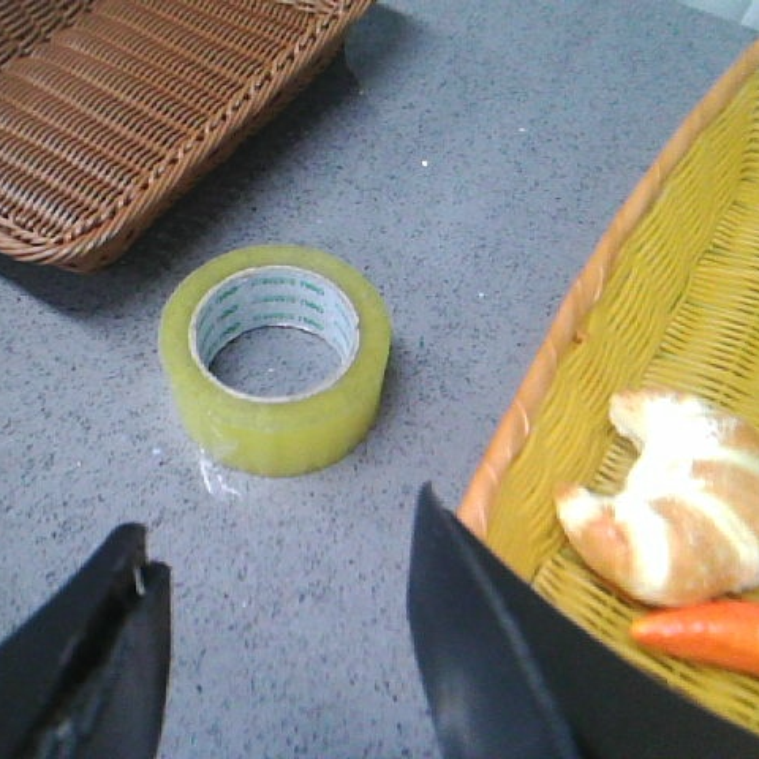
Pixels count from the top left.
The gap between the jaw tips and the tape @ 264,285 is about 29.5 centimetres.
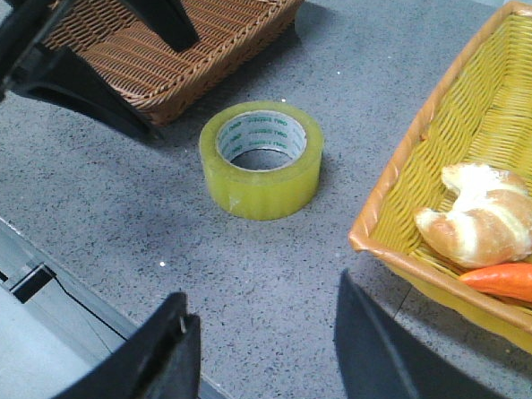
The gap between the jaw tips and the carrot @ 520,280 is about 25.9 centimetres.
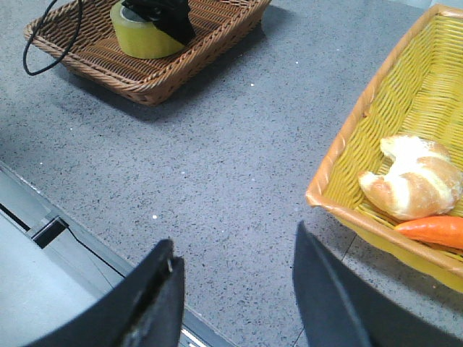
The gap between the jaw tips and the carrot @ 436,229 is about 25.6 centimetres.
